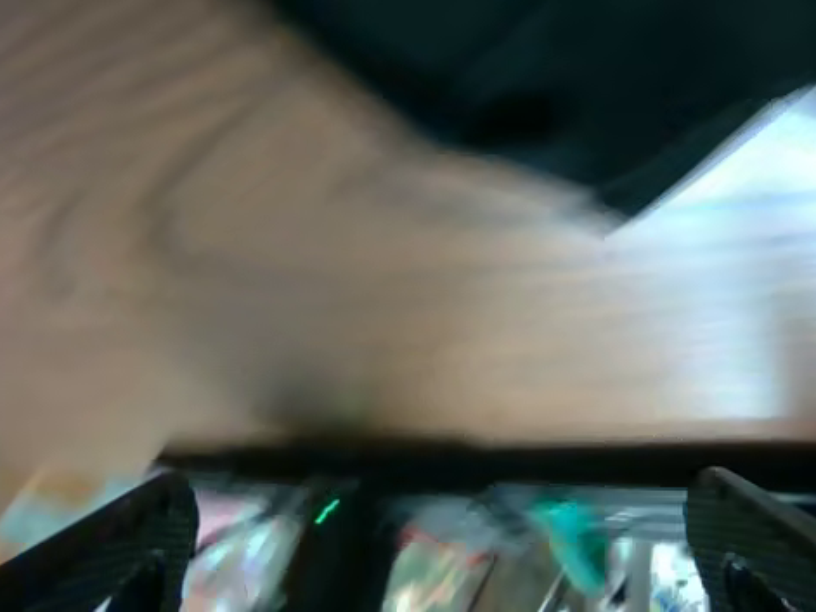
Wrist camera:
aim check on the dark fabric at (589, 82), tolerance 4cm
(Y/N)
N
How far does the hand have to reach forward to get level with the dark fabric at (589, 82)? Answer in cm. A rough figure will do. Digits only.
7
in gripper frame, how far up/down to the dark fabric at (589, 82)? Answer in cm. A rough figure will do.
up by 6
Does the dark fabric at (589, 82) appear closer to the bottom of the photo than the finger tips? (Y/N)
N
